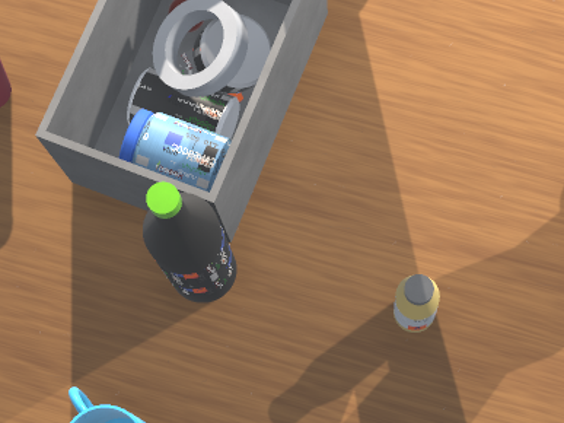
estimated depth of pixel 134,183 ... 1.34m
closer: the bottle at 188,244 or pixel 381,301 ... The bottle at 188,244
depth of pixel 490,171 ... 1.45m
